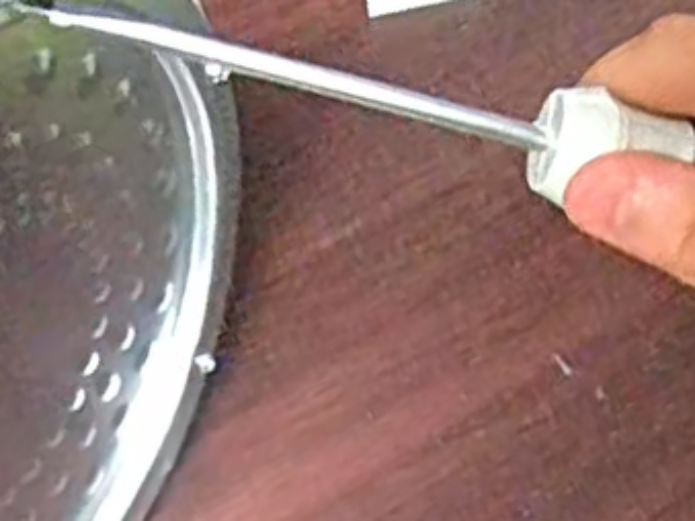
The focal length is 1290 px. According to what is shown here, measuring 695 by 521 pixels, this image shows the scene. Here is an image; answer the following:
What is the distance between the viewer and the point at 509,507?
0.386 m

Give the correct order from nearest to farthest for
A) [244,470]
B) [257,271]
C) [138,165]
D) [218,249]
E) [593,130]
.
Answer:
[593,130] < [138,165] < [218,249] < [244,470] < [257,271]

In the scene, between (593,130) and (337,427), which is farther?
(337,427)

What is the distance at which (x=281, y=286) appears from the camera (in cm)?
43.1

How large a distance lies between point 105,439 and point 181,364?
32 millimetres

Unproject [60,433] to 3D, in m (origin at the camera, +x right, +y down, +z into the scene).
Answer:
(-0.071, 0.043, 0.322)

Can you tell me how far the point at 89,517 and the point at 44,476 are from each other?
27 millimetres

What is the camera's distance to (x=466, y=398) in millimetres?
412

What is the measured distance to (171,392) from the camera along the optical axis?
362 millimetres

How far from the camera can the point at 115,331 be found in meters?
0.328

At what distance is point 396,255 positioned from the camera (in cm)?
44.0

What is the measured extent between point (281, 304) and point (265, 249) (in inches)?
0.96

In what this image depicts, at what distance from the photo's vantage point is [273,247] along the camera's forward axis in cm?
44.2

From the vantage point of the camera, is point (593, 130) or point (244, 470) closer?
point (593, 130)

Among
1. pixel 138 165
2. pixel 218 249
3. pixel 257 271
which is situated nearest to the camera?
pixel 138 165

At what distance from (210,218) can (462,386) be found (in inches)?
4.40

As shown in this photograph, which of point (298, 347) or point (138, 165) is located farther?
point (298, 347)

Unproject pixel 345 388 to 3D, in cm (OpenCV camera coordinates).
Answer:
(-0.1, 4.1, 41.4)

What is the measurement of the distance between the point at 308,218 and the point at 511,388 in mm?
93

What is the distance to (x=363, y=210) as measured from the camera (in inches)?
17.67

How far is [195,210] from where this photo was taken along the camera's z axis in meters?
0.347

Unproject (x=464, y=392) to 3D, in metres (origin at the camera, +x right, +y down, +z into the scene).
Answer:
(0.037, 0.042, 0.414)

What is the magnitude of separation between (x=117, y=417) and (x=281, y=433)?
0.235 ft
